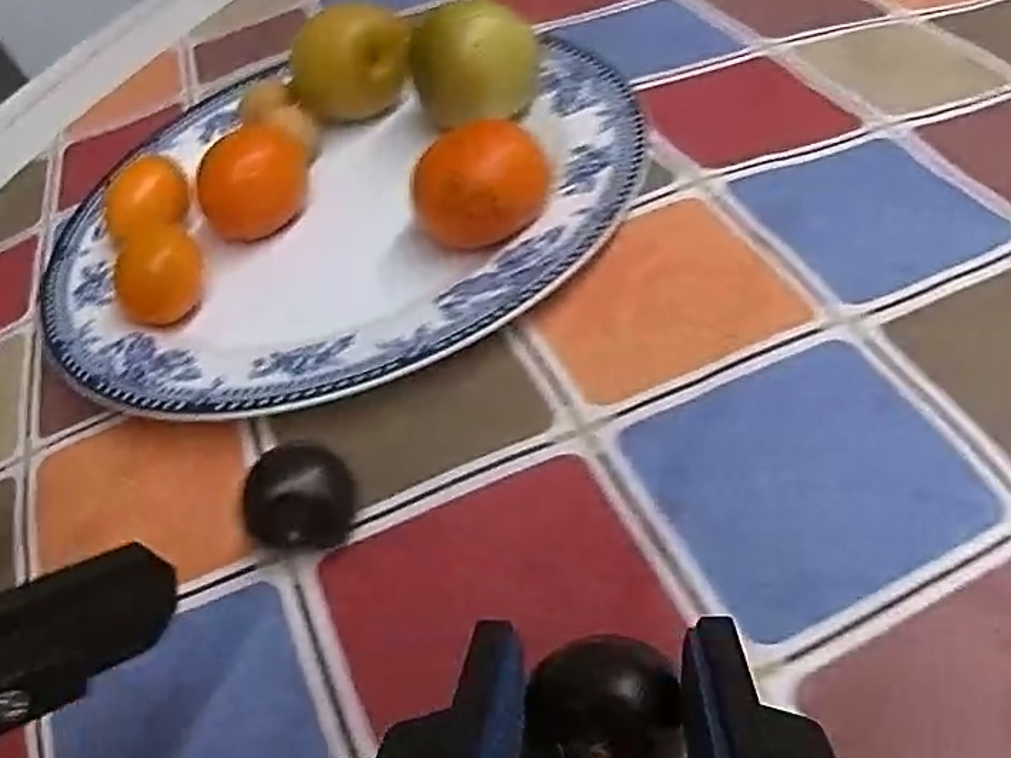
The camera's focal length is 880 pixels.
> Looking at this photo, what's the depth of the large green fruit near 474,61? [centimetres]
Approximately 27.9 centimetres.
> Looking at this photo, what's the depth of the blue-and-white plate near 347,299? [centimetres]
Approximately 25.3 centimetres.
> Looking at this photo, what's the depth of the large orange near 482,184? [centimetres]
Approximately 23.8 centimetres.
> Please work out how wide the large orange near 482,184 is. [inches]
Approximately 1.6 inches.
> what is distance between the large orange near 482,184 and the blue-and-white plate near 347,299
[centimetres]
Approximately 5.4 centimetres.
